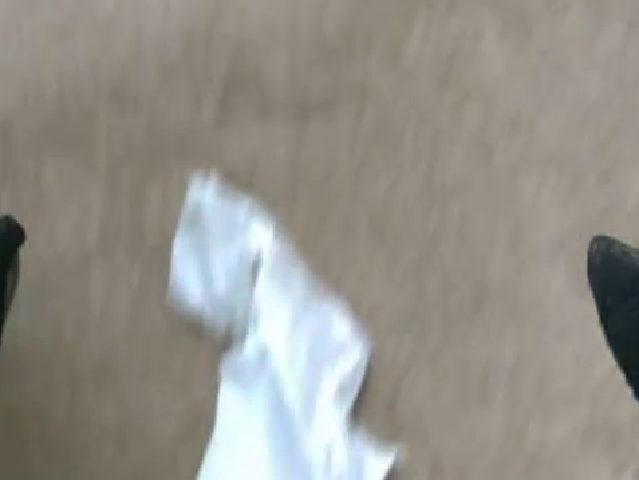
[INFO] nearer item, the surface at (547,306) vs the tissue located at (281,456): The tissue located at (281,456)
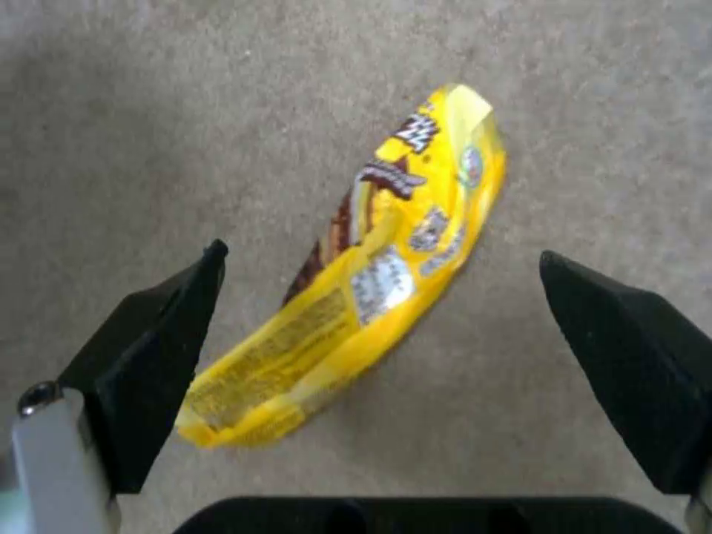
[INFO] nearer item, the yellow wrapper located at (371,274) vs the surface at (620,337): The surface at (620,337)
